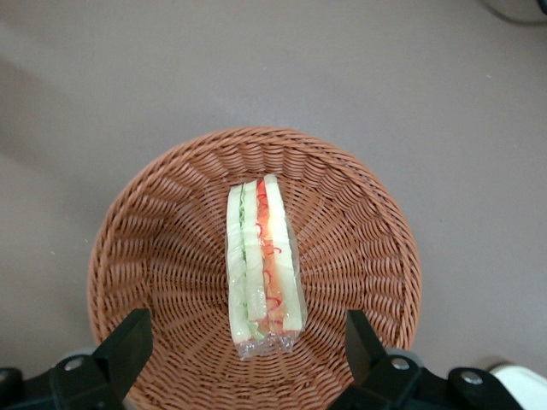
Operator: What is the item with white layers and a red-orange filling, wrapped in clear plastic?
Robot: A sandwich
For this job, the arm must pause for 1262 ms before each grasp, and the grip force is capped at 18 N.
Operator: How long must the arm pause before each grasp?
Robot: The arm must pause for 1262 ms before each grasp.
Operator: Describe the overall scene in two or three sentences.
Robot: A round, woven reddish-brown basket sits on a plain grey surface with a wrapped sandwich inside it. Two black gripper fingers reach in from the bottom corners of the view. A dark cable and a white object are partly visible at the right edge.
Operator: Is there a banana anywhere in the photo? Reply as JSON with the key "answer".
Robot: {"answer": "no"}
Operator: What is the Euclidean distance between the basket near (162,222) and the sandwich near (261,270), in inches? Use a full sentence.
Robot: The real-world distance between the basket near (162,222) and the sandwich near (261,270) is approximately 5.4 in.
Operator: Along the viewing direction, how far away is the spot at pixel (420,206), in inches? Use a full sentence.
Robot: Seen from the camera, the spot at pixel (420,206) lies at a depth of 13.8 in.
Operator: Is the separation between the basket near (162,222) and the camera under 30 in?
Robot: Yes
